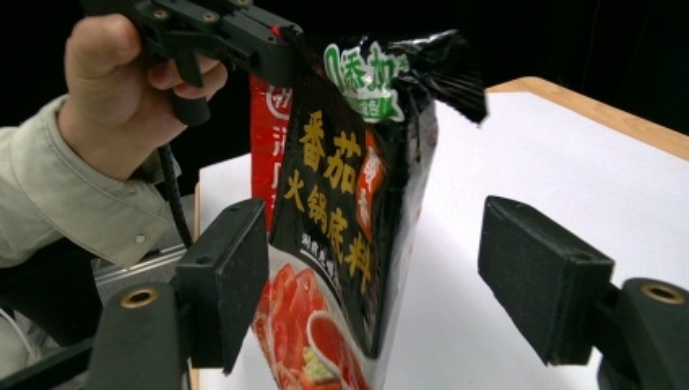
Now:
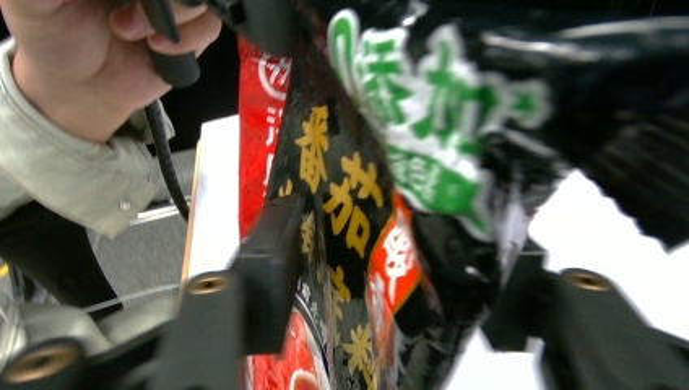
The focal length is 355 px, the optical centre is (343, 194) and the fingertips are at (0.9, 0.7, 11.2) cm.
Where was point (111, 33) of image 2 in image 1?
[145, 86]
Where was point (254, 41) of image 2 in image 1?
[265, 78]
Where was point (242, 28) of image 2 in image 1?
[257, 70]
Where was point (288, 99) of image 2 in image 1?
[291, 115]
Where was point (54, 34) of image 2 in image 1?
[105, 90]
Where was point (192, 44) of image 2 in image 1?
[206, 91]
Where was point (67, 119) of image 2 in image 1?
[99, 160]
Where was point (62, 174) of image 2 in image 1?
[90, 210]
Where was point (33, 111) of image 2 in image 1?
[72, 155]
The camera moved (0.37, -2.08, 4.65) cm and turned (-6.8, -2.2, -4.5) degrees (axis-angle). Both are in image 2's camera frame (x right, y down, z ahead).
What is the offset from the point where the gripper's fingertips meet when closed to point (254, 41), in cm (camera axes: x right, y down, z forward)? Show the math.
Same point in image 1: (265, 78)
Lens distortion: small
Without the rotation = (265, 78) rotated by (6.8, 2.2, 4.5) degrees = (287, 25)
Disparity in x = 287 - 254 = 33 px
Pixels from centre = 287 - 343 = -56 px
Depth = (focal length * move right - pixels from centre * move ahead) / disparity = (355 * 0.37 - (-56) * 4.65) / 33 = (131.35 - (-260.4)) / 33 = 391.75 / 33 = 11.9 cm
Right of the camera = (x - centre x) * depth / focal length = (254 - 343) * 11.9 / 355 = -3.0 cm
Down from the camera = (y - centre y) * depth / focal length = (41 - 194) * 11.9 / 355 = -5.1 cm
Offset = (right, down, depth) - fingertips = (-3.0, -5.1, 11.9) - (0.9, 0.7, 11.2) = (-3.9, -5.8, 0.7) cm
Between the fingers? no
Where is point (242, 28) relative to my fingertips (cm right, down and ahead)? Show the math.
Same point in image 1: (257, 70)
Lens distortion: small
Without the rotation = (257, 70) rotated by (6.8, 2.2, 4.5) degrees = (279, 15)
Disparity in x = 279 - 242 = 37 px
Pixels from centre = 279 - 343 = -64 px
Depth = (focal length * move right - pixels from centre * move ahead) / disparity = (355 * 0.37 - (-64) * 4.65) / 37 = (131.35 - (-297.6)) / 37 = 428.95 / 37 = 11.6 cm
Right of the camera = (x - centre x) * depth / focal length = (242 - 343) * 11.6 / 355 = -3.3 cm
Down from the camera = (y - centre y) * depth / focal length = (28 - 194) * 11.6 / 355 = -5.4 cm
Offset = (right, down, depth) - fingertips = (-3.3, -5.4, 11.6) - (0.9, 0.7, 11.2) = (-4.2, -6.1, 0.4) cm
Between the fingers? no
